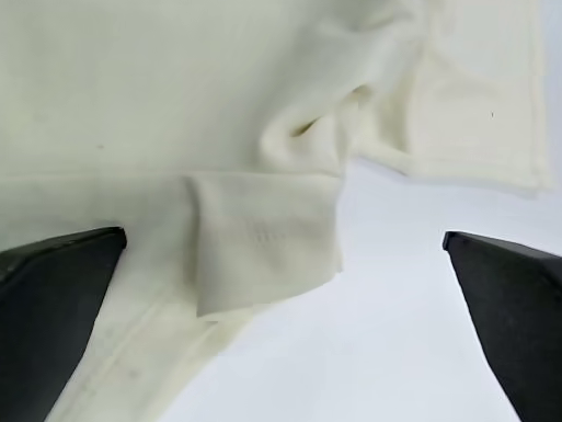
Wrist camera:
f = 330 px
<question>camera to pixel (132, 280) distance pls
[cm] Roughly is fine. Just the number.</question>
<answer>11</answer>
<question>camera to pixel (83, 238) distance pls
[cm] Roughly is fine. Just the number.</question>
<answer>8</answer>
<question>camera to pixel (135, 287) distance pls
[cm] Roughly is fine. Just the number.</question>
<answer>11</answer>
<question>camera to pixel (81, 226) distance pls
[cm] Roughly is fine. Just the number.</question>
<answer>10</answer>
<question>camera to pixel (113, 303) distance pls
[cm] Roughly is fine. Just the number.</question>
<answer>10</answer>
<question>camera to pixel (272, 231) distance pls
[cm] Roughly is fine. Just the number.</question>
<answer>10</answer>
